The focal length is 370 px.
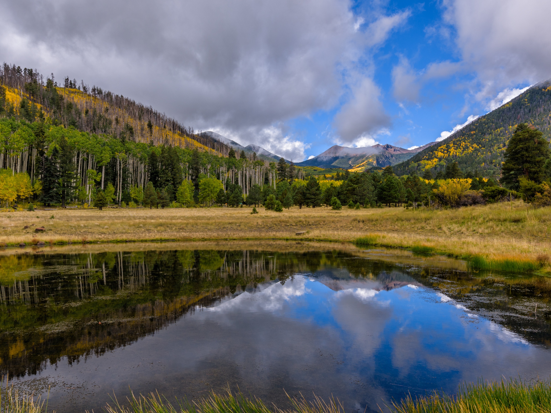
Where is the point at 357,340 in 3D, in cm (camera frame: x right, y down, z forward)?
(188, 325, 897)

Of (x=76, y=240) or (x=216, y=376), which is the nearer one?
(x=216, y=376)

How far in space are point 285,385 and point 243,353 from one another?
1.72 metres

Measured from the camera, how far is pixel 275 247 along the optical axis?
30546 mm

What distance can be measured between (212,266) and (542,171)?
47.7 m

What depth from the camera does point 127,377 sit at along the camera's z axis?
645 centimetres

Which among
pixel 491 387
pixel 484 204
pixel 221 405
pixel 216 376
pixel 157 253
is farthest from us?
pixel 484 204

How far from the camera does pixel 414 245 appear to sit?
2739cm

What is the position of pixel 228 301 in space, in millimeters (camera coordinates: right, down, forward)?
(-1739, 3367, 12761)

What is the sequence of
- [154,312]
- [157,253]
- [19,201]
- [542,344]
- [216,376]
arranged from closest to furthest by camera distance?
[216,376]
[542,344]
[154,312]
[157,253]
[19,201]

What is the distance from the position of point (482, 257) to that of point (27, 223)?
1571 inches

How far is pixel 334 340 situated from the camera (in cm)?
898

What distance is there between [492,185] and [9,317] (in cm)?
5694

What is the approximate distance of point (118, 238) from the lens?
32978mm

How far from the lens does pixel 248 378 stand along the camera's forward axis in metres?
6.65

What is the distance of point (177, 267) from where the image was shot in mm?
19347

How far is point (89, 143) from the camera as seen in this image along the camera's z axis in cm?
7698

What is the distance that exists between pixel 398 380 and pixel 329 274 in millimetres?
11710

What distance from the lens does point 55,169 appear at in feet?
228

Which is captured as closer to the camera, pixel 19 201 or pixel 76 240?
pixel 76 240

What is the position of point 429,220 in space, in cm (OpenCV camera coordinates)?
(1506, 169, 3956)

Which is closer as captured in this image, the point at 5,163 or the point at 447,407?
the point at 447,407

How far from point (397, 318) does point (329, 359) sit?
3.87 m
